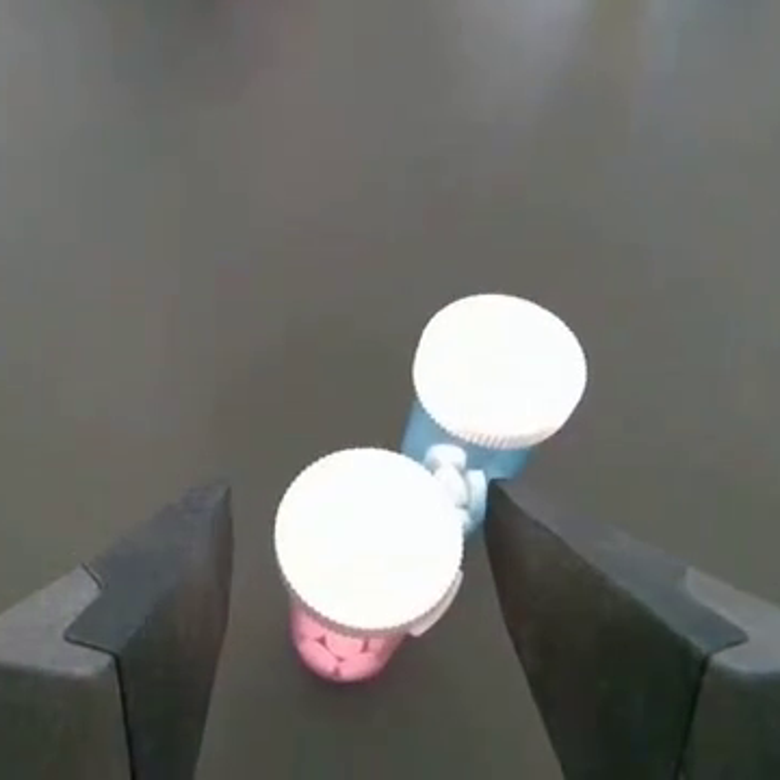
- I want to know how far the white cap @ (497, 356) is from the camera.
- Roughly 11.3cm from the viewpoint.
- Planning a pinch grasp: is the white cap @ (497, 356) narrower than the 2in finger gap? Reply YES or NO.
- YES
